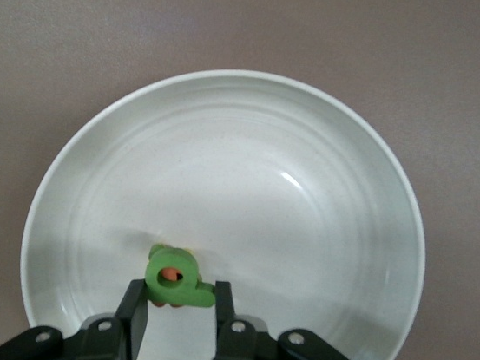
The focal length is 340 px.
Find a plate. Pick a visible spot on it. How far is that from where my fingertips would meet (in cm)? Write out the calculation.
Where the fingertips would meet: at (182, 302), depth ≈ 16.4 cm
Plate: at (247, 169), depth ≈ 17.9 cm
Ahead = object depth − fingertip depth = 17.9 − 16.4 = 1.5 cm
Right of the fingertips ≈ 3.4 cm
Down from the fingertips ≈ -6.5 cm
Straight-line distance = √(ahead² + right² + down²) = √(1.5² + 3.4² + (-6.5)²) = 7.5 cm
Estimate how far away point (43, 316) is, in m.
0.168
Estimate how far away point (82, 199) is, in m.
0.173
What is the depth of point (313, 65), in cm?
17.7
